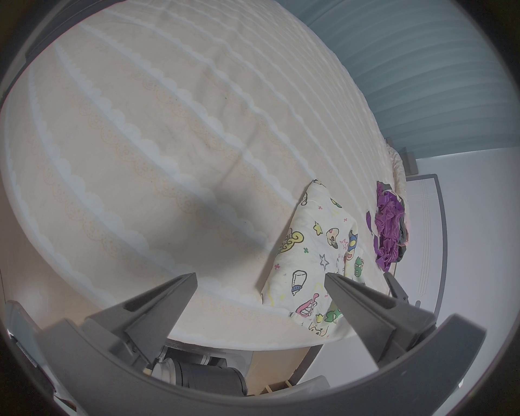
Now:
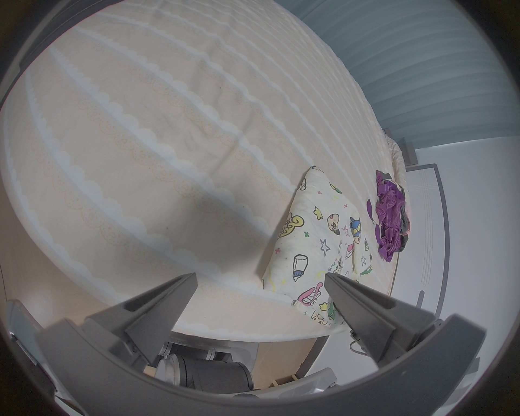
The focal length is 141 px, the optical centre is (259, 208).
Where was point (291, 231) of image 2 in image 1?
[291, 247]
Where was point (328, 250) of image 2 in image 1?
[327, 264]
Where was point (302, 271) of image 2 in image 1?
[301, 286]
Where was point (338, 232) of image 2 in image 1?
[336, 246]
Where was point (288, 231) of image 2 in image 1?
[288, 247]
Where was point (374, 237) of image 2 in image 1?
[372, 248]
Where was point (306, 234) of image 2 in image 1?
[306, 250]
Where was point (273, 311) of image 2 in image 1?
[270, 322]
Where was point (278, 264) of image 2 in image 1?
[277, 280]
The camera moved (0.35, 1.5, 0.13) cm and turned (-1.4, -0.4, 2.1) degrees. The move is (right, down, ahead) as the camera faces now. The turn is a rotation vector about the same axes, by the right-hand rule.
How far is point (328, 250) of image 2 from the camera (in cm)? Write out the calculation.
In image 1: (327, 264)
Lens distortion: too large to triangulate
Estimated depth ≈ 18.5 cm
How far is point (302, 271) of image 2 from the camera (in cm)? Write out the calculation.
In image 1: (301, 286)
Lens distortion: too large to triangulate
Estimated depth ≈ 16.0 cm
